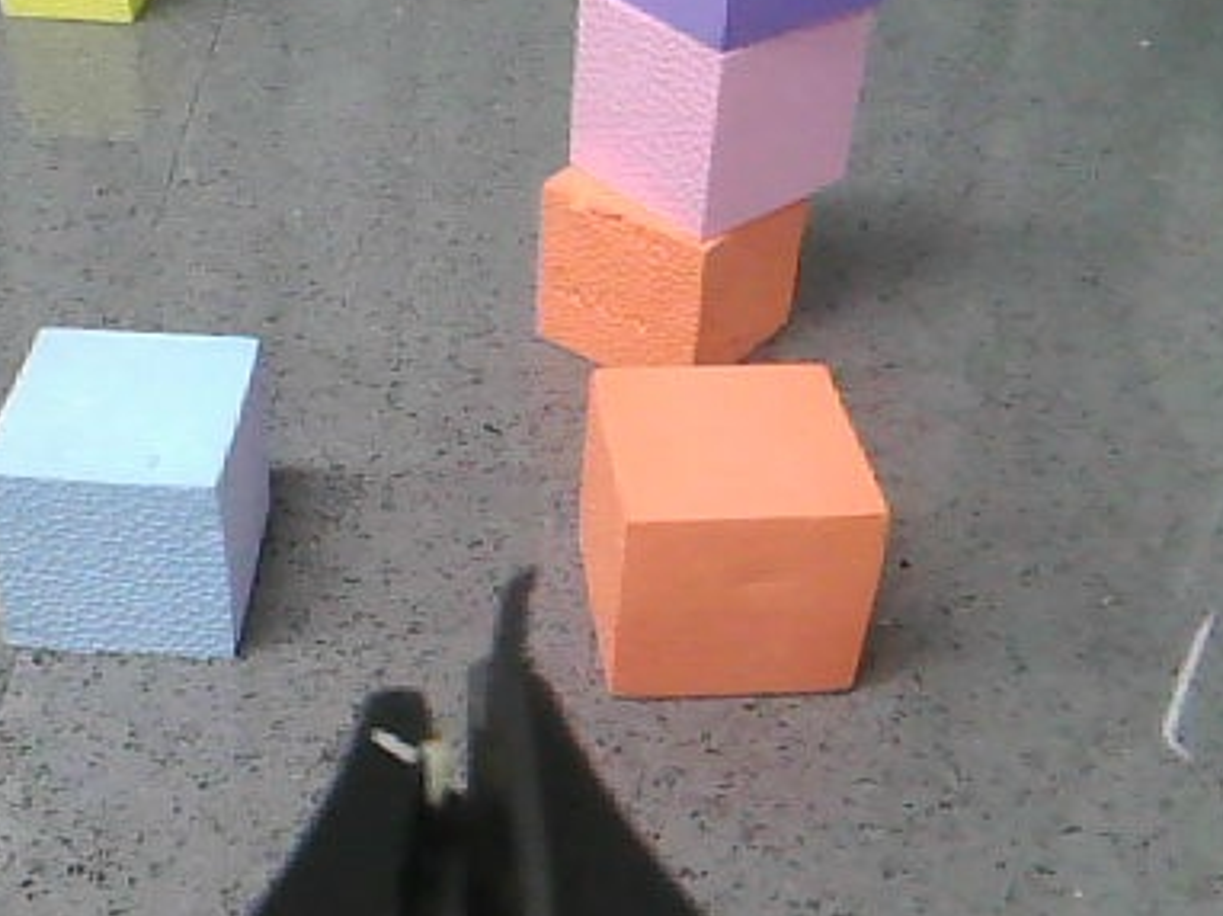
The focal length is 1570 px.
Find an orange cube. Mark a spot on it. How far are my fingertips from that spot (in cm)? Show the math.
Where the fingertips would meet: pixel (472, 805), depth: about 11.7 cm
Orange cube: pixel (737, 514), depth: about 36.4 cm
Forward = object depth - fingertip depth = 36.4 - 11.7 = 24.7 cm
Right of the fingertips: about 6.8 cm
Down from the fingertips: about 0.1 cm
Distance = sqrt(forward^2 + right^2 + down^2) = sqrt(24.7^2 + 6.8^2 + 0.1^2) = 25.6 cm
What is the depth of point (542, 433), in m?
0.48
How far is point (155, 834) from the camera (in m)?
0.36
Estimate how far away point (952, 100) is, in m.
0.66
